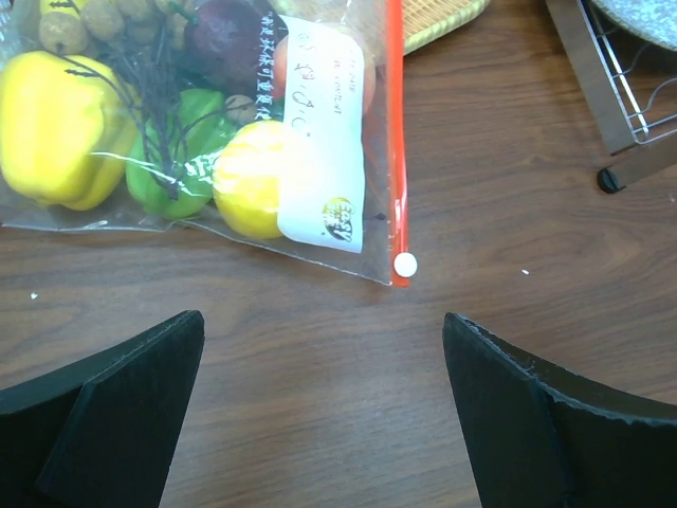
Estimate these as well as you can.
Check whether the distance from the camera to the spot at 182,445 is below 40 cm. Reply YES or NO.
YES.
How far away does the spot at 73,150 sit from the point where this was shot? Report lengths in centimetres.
23.0
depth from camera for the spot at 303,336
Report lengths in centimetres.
28.9
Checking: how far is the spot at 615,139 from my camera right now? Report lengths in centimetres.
33.1
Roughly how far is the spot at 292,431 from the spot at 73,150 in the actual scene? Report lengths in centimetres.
21.7
